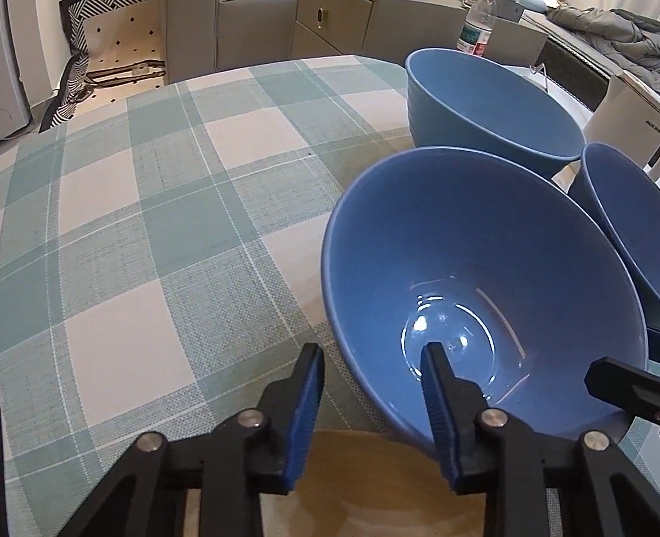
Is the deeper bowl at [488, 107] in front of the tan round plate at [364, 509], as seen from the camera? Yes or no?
no
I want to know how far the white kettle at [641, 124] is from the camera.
approx. 35.0 centimeters
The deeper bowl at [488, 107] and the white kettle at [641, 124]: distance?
approx. 35.1 centimeters
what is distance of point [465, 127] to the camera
approx. 19.4 centimeters
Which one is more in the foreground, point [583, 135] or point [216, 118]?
point [583, 135]
